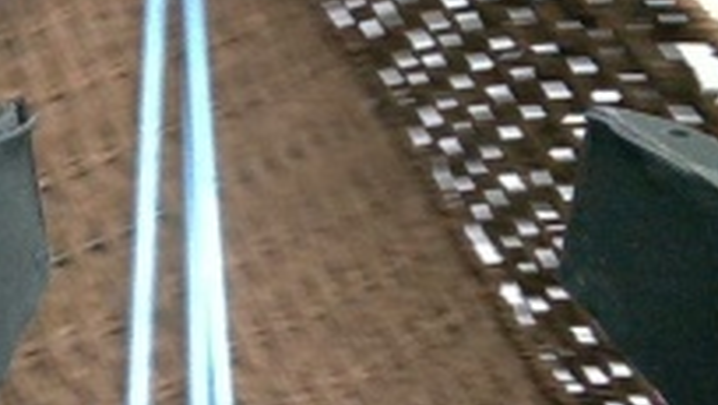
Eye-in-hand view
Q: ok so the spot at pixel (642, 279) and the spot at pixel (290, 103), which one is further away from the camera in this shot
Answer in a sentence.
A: Between the spot at pixel (290, 103) and the spot at pixel (642, 279), the one that lies farther from the camera is the spot at pixel (290, 103).
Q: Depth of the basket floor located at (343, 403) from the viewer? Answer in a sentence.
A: The photo places the basket floor located at (343, 403) at a depth of 234 millimetres.
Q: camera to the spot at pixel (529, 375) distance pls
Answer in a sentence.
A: The spot at pixel (529, 375) is at a depth of 269 millimetres.
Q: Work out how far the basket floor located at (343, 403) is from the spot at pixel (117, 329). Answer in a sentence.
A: The basket floor located at (343, 403) and the spot at pixel (117, 329) are 72 millimetres apart.
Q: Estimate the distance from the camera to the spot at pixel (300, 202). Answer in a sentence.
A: In camera coordinates, the spot at pixel (300, 202) has a depth of 261 millimetres.
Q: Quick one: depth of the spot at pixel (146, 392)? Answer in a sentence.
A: The photo places the spot at pixel (146, 392) at a depth of 210 millimetres.
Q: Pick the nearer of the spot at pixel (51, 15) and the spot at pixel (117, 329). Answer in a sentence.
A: When the spot at pixel (51, 15) and the spot at pixel (117, 329) are compared by distance to the camera, the closer is the spot at pixel (117, 329).
